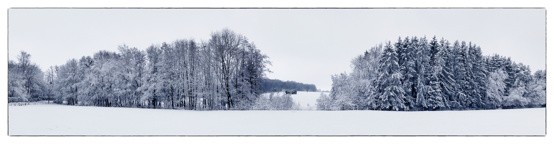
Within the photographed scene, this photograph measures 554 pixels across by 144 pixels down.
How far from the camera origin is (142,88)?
21578mm

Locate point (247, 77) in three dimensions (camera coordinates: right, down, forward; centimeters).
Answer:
(-261, 49, 2053)

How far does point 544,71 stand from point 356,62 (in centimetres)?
1307

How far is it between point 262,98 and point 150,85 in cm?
1061

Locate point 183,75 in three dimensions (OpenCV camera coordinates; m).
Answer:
(-7.63, 0.29, 18.92)

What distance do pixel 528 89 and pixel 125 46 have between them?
3552cm

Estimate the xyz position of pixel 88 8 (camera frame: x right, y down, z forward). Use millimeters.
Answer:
(-7592, -2556, 9352)

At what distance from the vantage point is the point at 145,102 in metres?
25.7

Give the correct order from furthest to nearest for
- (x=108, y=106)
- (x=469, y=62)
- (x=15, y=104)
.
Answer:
(x=108, y=106)
(x=469, y=62)
(x=15, y=104)

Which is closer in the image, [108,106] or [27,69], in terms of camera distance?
[27,69]

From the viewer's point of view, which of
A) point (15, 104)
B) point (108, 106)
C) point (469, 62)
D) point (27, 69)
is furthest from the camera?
point (108, 106)

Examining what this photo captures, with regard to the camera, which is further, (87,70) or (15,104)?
(87,70)

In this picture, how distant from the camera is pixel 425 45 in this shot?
19.7 m

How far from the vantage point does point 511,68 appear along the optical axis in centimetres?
1942

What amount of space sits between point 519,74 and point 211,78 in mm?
24197

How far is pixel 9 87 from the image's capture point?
1284 cm

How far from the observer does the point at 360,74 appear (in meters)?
22.1

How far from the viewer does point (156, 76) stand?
21.0 meters

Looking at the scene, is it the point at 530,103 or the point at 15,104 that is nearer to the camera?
the point at 15,104

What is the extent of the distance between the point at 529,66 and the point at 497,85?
28.4 ft

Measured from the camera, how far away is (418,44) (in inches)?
781

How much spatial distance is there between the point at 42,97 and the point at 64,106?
6704mm

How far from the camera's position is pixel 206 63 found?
18.2 meters
